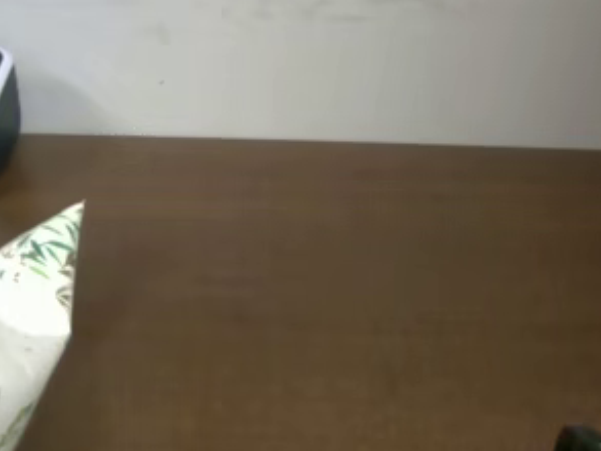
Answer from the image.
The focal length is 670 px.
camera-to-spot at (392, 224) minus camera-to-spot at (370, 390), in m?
0.152 metres behind.
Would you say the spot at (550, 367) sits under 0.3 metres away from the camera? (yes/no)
no
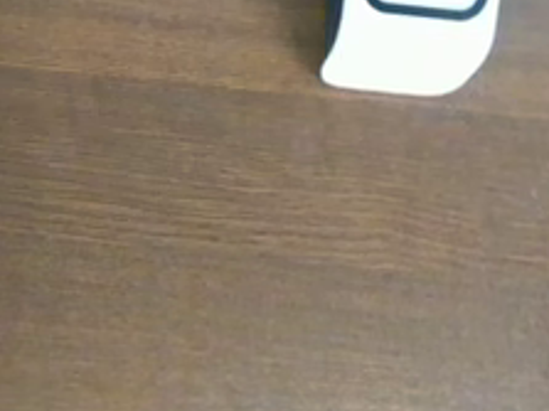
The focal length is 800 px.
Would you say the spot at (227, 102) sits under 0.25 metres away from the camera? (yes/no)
no
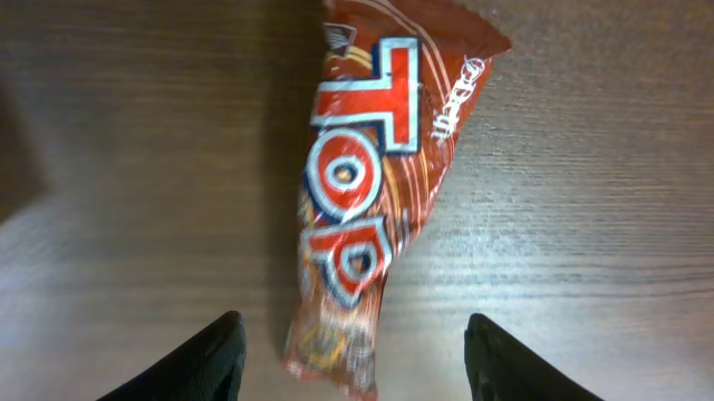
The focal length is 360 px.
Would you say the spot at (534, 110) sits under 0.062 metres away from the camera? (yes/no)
no
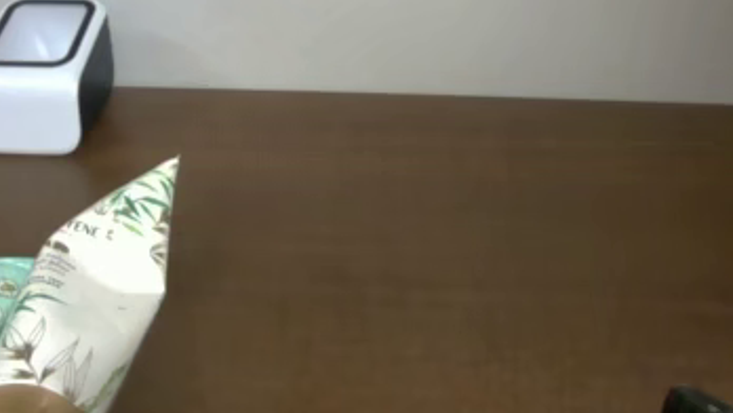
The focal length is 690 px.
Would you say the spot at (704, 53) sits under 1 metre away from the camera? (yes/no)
yes
